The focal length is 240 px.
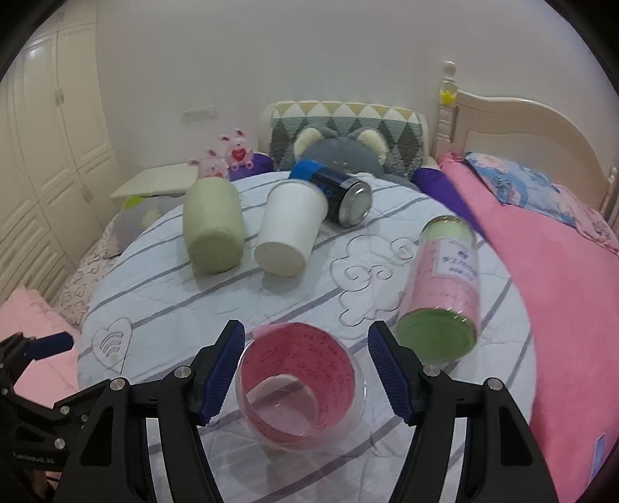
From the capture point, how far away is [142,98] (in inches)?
38.66

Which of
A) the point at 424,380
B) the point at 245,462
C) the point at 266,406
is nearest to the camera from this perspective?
the point at 424,380

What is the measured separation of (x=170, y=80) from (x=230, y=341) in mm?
1569

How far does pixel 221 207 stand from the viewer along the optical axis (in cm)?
23.7

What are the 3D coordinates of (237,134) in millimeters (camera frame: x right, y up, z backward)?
(-262, 505, -802)

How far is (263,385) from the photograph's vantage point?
162 mm

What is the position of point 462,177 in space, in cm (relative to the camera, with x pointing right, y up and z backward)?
(66.3, 36.7, -79.5)

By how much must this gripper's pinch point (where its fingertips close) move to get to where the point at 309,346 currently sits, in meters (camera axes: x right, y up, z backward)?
(0.001, -0.012, -0.009)

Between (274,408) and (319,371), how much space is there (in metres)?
0.047

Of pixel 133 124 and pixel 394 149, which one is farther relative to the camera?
pixel 133 124

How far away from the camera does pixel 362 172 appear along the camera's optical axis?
80.3cm

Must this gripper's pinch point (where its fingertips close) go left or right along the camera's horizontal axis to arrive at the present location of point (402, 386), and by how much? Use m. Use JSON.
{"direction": "right", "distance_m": 0.032}

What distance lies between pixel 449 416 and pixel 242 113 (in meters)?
1.361

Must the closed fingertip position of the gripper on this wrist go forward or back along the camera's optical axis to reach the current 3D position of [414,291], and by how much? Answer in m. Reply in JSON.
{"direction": "forward", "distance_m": 0.036}

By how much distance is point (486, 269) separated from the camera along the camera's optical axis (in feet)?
0.766

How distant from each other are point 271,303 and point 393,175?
30.78 inches

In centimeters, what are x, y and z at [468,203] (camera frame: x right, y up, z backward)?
(57.0, 21.5, -67.3)

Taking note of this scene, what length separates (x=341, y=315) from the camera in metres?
0.208

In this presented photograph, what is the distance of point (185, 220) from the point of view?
0.243 metres

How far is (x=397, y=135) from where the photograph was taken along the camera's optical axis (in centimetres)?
82.8

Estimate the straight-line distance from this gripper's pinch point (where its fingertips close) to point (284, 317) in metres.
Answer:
0.083

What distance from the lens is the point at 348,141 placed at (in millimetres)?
798

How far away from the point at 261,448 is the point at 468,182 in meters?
1.053

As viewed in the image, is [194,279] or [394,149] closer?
[194,279]

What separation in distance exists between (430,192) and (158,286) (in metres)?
0.798

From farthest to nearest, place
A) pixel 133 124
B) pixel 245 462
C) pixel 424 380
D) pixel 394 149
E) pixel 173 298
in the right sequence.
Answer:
pixel 133 124
pixel 394 149
pixel 173 298
pixel 245 462
pixel 424 380

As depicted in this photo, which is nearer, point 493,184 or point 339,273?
point 339,273
